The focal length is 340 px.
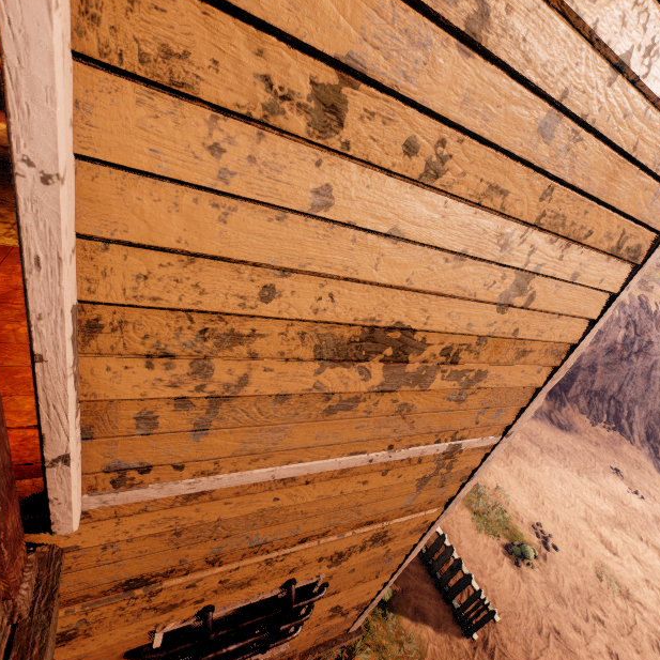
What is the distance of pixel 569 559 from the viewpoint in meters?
8.38

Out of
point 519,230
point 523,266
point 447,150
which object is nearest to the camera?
point 447,150

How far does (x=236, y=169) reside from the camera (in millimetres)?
1040

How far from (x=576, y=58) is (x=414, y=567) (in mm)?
8246

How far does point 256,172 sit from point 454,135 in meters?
0.75

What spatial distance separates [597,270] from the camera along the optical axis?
83.1 inches

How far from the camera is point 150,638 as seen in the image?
257 cm

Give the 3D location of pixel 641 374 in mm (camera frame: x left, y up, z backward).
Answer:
(-14124, -2045, -15376)

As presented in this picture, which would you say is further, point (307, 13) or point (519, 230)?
point (519, 230)

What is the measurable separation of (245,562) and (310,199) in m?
2.57

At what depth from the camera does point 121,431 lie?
55.5 inches

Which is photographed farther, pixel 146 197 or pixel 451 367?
pixel 451 367

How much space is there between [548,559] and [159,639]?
30.1 ft

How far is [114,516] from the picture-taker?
1.67 m

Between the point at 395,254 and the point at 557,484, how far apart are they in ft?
41.9

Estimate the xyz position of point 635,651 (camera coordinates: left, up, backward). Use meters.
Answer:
(-6.31, -6.64, -6.95)

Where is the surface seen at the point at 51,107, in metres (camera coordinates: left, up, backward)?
(0.59, 0.47, -0.74)

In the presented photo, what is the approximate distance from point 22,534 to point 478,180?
220 cm

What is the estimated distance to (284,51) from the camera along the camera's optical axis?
3.07ft

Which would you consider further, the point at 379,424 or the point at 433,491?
the point at 433,491

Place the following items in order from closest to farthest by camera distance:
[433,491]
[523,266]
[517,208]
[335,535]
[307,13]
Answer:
[307,13] → [517,208] → [523,266] → [335,535] → [433,491]

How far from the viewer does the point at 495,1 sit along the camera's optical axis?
1057 mm

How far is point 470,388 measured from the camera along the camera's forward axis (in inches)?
90.9
